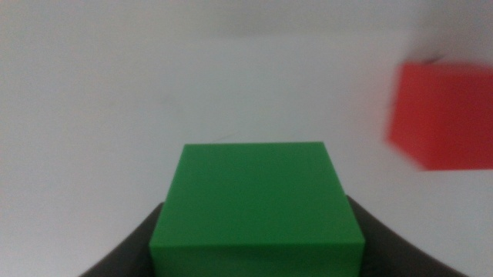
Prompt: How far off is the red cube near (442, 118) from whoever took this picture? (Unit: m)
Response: 0.170 m.

